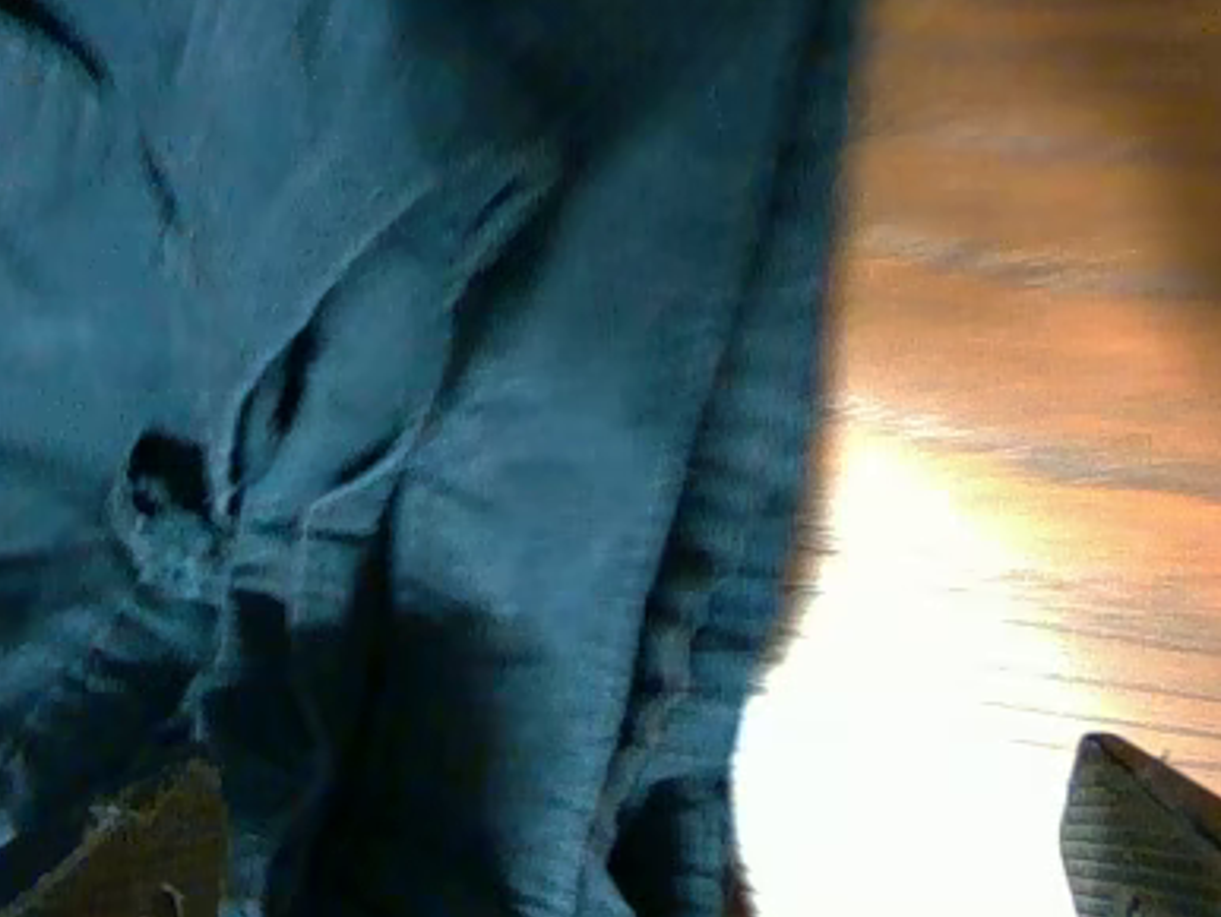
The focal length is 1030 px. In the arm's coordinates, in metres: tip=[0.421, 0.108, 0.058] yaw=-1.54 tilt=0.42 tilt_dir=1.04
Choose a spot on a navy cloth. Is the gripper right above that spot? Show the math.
Navy cloth: at (235, 219)
Spot straight below the gripper: (796, 587)
Offset right in the image ≈ -0.094 m
Offset up in the image ≈ 0.056 m
Image right, in the arm's axes = (cos(yaw), sin(yaw)) = (cos(-1.54), sin(-1.54)) = (0.031, -1.000)
Image up, in the arm's axes = (-sin(yaw), cos(yaw)) = (1.000, 0.031)
Move = offset right * image right + offset up * image up = -0.094 * (0.031, -1.000) + 0.056 * (1.000, 0.031) = (0.053, 0.096) m
Goal = tip + move = (0.421, 0.108) + (0.053, 0.096) = (0.474, 0.204) m
Distance to move = sqrt(0.053^2 + 0.096^2) = 0.110 m
Lined up (within 0.02 m)? 0.110 >= 0.02, so no
